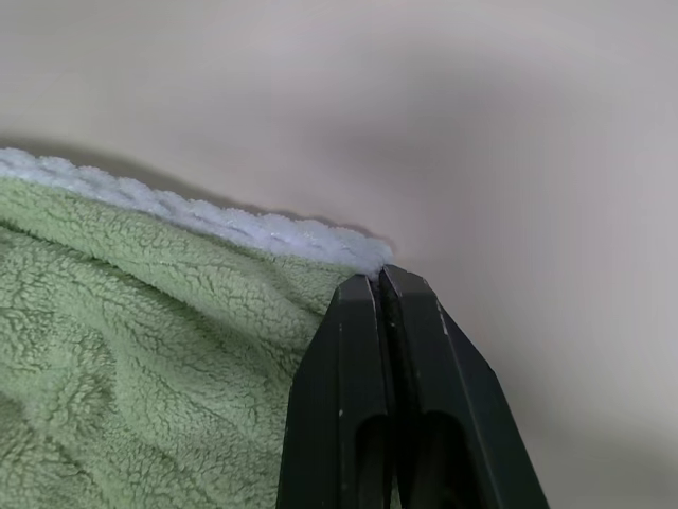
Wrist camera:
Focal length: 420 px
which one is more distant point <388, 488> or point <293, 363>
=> point <293, 363>
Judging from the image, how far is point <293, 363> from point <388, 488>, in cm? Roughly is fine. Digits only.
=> 3
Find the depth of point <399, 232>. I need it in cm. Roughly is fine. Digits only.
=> 10
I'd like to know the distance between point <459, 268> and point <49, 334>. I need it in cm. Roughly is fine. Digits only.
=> 9
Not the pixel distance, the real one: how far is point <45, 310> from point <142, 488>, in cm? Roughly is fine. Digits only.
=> 4
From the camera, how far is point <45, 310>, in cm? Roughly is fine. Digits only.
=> 9
